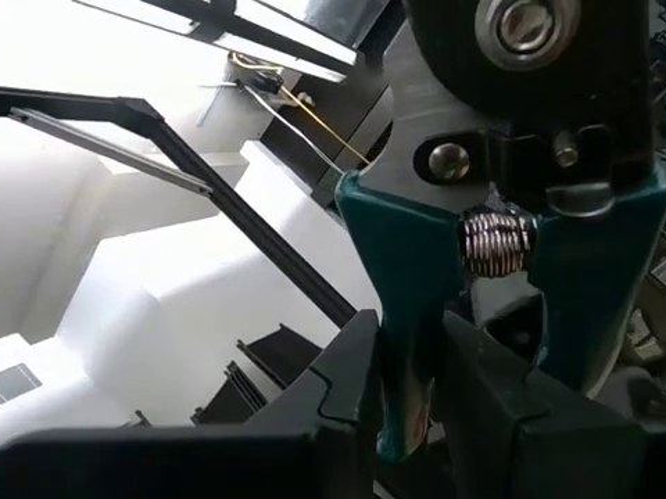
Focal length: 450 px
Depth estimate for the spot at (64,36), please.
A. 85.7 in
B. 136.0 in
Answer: A. 85.7 in
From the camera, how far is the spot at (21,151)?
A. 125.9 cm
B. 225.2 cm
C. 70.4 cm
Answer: B. 225.2 cm
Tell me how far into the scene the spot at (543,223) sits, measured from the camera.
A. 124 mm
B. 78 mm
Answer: B. 78 mm
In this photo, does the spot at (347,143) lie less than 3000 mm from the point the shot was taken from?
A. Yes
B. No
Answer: B. No
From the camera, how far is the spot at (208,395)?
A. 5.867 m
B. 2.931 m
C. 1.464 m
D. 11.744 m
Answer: B. 2.931 m
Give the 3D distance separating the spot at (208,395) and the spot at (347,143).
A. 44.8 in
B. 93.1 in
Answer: B. 93.1 in
